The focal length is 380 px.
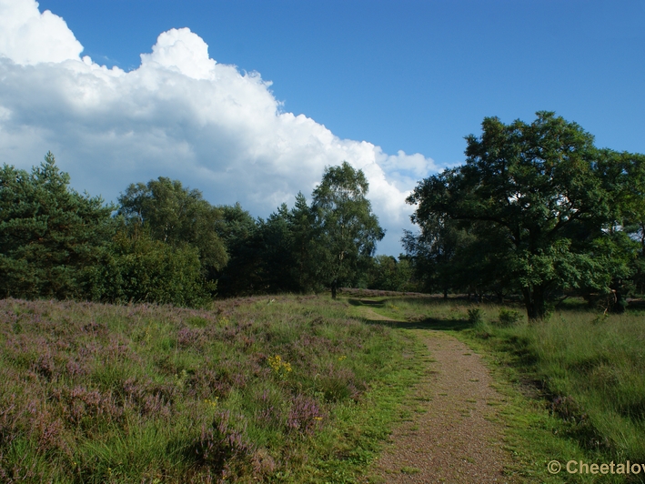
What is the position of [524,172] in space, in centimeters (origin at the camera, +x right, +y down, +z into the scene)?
(911, -314, 1738)

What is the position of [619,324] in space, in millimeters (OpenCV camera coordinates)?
(9372, 2604, 12231)

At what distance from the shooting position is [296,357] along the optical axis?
7.88m

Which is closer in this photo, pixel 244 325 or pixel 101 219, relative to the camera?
pixel 244 325

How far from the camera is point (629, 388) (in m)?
5.95

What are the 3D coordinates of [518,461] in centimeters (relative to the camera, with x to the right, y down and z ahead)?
(221, 250, 436)

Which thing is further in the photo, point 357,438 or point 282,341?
point 282,341

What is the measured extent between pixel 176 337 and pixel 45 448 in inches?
182

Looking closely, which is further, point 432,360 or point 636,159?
point 636,159

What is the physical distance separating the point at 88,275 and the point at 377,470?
1823 cm

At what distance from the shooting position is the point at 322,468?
4092 millimetres

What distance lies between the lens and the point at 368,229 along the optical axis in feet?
133

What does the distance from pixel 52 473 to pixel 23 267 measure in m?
19.1

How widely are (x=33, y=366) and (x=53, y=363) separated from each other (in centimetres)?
21

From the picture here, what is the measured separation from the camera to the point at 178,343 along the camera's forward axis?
7531 millimetres

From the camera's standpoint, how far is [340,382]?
6491 mm

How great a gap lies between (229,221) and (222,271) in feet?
35.9

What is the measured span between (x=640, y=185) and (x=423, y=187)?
9.18 meters

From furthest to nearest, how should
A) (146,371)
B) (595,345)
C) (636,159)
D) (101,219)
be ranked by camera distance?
1. (101,219)
2. (636,159)
3. (595,345)
4. (146,371)

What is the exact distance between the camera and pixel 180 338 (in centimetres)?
771

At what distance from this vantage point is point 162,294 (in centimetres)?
1736

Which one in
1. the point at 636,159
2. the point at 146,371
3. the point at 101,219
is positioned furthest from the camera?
the point at 101,219

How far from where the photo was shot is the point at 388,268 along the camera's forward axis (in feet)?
255
